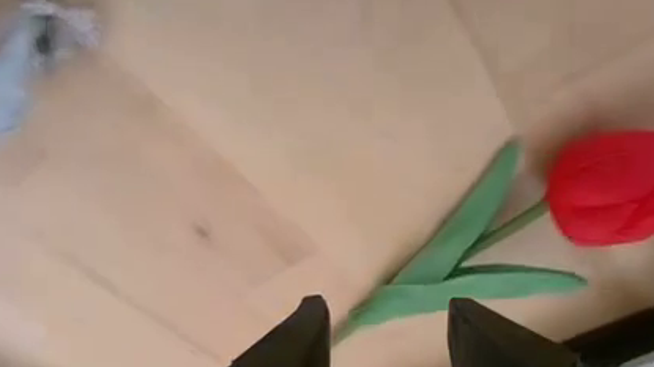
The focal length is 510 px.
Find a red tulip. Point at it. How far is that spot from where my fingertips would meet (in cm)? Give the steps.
Where the fingertips would meet: at (400, 324), depth: about 11.0 cm
Red tulip: at (624, 188), depth: about 16.4 cm
Ahead = object depth - fingertip depth = 16.4 - 11.0 = 5.4 cm
Right of the fingertips: about 7.8 cm
Down from the fingertips: about -3.4 cm
Distance = sqrt(ahead^2 + right^2 + down^2) = sqrt(5.4^2 + 7.8^2 + (-3.4)^2) = 10.1 cm
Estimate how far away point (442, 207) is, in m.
0.196
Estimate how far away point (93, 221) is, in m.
0.207
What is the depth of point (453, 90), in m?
0.166
